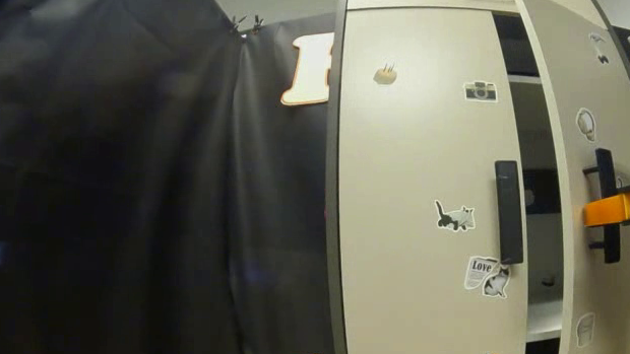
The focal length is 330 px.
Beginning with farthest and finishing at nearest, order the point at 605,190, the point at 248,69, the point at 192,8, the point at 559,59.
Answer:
the point at 248,69
the point at 192,8
the point at 559,59
the point at 605,190

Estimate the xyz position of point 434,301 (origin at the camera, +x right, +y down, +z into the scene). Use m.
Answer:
(0.146, 0.180, 0.362)

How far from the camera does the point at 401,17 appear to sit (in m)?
0.478

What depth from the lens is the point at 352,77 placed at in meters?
0.463

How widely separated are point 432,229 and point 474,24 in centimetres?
39.5

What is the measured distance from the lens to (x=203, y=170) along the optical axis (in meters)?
0.880

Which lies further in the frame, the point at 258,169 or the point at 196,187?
the point at 258,169

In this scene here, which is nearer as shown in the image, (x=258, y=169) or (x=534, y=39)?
(x=534, y=39)

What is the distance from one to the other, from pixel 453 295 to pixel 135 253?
0.618 metres

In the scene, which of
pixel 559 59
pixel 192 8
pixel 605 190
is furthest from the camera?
pixel 192 8

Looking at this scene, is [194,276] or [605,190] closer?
[605,190]

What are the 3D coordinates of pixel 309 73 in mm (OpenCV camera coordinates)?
(-33, -365, 973)

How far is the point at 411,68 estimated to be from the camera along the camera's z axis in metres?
0.446

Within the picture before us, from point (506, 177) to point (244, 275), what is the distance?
2.591 feet

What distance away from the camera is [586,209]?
0.254 meters

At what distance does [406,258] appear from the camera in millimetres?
384

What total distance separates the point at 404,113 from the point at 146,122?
56.6 centimetres

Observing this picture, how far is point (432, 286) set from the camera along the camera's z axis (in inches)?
14.45

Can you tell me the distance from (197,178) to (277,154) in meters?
0.245

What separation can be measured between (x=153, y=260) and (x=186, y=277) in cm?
12.4

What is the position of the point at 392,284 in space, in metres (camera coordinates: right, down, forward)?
(0.095, 0.155, 0.381)

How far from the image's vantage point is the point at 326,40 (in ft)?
3.243

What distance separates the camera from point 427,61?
1.454ft
